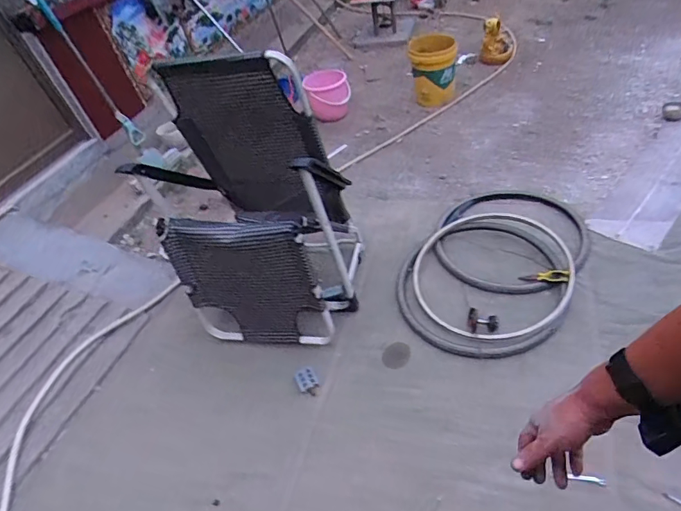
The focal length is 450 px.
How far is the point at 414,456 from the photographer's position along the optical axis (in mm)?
1305

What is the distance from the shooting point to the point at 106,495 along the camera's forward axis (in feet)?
4.684

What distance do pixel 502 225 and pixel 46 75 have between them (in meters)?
2.261

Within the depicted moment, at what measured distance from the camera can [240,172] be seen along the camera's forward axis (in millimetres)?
1863

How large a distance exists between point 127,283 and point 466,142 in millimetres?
1763

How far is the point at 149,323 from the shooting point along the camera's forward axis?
76.32 inches

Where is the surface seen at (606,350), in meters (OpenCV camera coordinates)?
(0.837, 0.301, 1.338)

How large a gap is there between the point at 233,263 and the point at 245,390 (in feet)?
1.454

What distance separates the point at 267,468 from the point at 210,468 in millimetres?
182

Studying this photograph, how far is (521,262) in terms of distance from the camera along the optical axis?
5.339 ft

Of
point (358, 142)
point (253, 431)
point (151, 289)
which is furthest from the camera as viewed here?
point (358, 142)

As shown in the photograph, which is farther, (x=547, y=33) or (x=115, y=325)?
(x=547, y=33)

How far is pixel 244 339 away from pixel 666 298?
1454 mm

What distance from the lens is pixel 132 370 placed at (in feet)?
5.886

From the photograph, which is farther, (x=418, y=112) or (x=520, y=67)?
(x=418, y=112)

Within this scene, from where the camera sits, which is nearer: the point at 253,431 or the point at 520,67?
the point at 253,431

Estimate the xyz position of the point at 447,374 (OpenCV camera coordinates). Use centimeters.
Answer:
(34.9, 38.9, 143.6)

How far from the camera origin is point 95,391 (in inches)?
68.63

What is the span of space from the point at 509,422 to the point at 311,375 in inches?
25.97

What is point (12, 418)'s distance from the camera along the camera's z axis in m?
1.624

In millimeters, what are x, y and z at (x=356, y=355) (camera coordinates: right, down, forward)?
(60, 352, 1585)

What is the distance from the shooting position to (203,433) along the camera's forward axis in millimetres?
1515

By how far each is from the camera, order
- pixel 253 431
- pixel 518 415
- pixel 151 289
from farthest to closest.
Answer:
pixel 151 289
pixel 253 431
pixel 518 415
